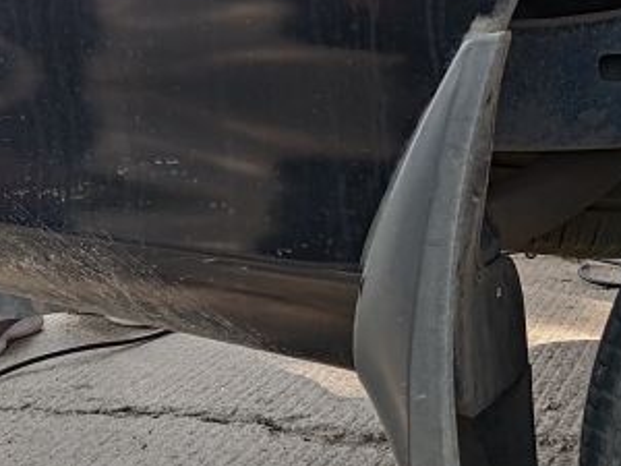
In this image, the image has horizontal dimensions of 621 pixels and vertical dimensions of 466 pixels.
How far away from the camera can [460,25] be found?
3.05ft

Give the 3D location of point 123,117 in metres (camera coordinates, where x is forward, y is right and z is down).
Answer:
(1.04, -0.16, -0.10)

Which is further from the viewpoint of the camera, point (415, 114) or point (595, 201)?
point (595, 201)

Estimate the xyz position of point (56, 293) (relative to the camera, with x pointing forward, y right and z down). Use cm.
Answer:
(117, -24, 6)

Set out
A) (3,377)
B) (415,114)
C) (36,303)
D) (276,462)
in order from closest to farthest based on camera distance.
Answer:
(415,114), (36,303), (276,462), (3,377)

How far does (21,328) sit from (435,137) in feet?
5.58

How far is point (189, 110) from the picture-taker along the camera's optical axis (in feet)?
3.33

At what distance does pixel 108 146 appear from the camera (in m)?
1.05

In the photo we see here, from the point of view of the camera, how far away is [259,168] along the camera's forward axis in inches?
39.8

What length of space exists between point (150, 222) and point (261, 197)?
11cm

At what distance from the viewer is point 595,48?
107cm

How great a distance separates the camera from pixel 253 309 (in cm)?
107

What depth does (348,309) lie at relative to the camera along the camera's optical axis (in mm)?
1028

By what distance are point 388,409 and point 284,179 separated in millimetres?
198

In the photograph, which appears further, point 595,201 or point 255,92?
point 595,201

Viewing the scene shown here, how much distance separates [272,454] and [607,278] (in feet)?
3.25

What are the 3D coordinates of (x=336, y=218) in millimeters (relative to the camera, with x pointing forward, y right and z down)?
(999, 20, -12)

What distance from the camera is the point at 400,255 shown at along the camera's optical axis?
96 cm

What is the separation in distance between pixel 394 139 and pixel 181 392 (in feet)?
4.18

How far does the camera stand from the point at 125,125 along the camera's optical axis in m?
1.04

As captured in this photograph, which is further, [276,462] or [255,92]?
[276,462]

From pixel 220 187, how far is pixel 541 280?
1723mm

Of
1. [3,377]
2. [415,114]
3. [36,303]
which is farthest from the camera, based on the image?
[3,377]
